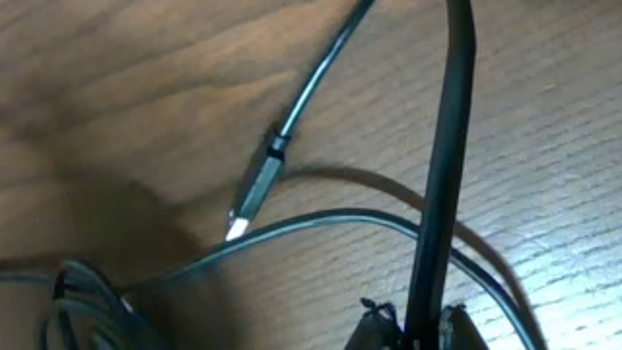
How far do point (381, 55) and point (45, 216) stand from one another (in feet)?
0.526

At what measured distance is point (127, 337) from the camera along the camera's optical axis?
0.842 ft

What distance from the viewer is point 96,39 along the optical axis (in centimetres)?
25.2

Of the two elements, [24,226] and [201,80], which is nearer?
[201,80]

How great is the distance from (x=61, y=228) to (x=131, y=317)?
1.95 inches

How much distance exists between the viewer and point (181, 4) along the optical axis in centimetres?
23.3

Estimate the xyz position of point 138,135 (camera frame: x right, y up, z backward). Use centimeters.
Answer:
(-6.4, 1.6, -25.2)

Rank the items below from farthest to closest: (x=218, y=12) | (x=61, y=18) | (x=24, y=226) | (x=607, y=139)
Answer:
(x=24, y=226) → (x=61, y=18) → (x=218, y=12) → (x=607, y=139)

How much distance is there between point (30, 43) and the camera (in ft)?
0.870

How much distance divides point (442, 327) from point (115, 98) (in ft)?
0.630

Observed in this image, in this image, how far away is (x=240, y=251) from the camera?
0.796 feet

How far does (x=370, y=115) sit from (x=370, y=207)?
0.032 m

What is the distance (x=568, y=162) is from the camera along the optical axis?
187 mm

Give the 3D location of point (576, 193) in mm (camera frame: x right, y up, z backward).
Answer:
(83, -6, -188)

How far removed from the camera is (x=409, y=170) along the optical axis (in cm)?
20.9

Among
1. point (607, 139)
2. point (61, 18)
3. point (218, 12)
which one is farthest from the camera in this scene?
point (61, 18)

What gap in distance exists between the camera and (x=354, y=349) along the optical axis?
0.270 feet

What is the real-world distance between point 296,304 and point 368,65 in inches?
3.61

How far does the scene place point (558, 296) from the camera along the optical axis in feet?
0.644

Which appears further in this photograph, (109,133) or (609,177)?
(109,133)

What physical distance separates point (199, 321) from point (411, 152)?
0.362 ft

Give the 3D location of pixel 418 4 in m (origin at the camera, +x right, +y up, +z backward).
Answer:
(0.035, 0.055, -0.197)

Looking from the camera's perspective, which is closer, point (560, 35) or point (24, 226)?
point (560, 35)
